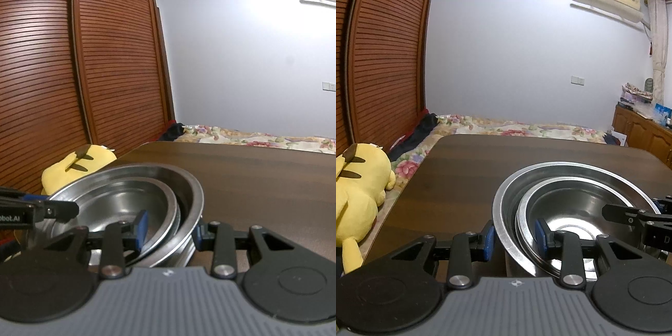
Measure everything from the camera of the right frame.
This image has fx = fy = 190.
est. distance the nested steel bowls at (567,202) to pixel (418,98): 50.5 in
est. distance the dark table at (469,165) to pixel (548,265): 11.3 in
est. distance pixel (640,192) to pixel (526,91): 79.8 in
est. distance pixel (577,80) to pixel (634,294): 89.8 in
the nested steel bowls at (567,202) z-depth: 8.3 in
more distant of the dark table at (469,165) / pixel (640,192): The dark table at (469,165)
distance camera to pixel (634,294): 1.6 in
